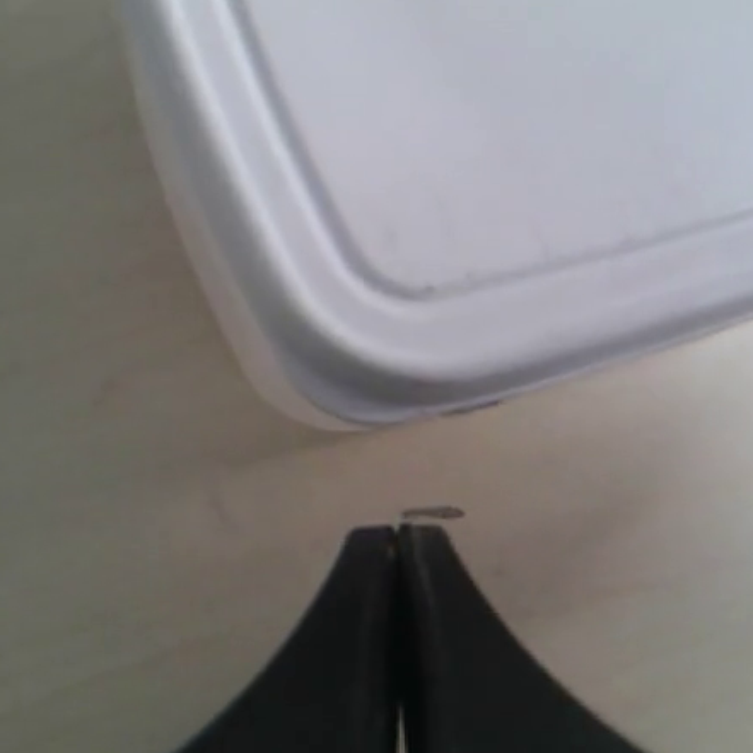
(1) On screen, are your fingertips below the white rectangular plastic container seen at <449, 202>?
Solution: Yes
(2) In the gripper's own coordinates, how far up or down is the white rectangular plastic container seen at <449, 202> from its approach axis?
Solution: 5.0 cm up
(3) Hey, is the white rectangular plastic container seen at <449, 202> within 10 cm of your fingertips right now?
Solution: Yes
